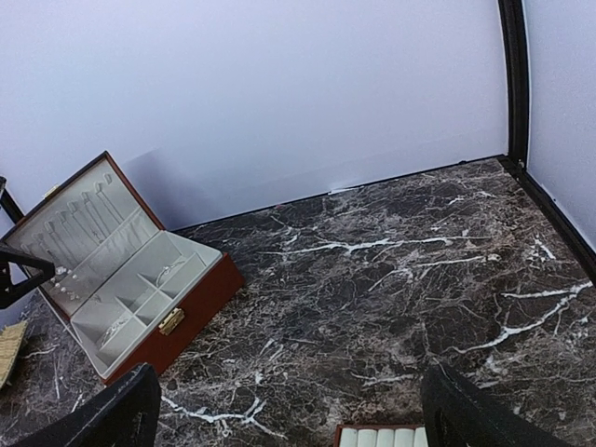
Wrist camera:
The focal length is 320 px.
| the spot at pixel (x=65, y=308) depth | 16.1 in |
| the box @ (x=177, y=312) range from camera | 14.1 in |
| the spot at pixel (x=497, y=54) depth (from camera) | 15.6 in |
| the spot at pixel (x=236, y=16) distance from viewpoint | 16.1 in |
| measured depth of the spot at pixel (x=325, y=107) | 19.4 in |
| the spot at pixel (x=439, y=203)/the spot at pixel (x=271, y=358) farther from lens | the spot at pixel (x=439, y=203) |
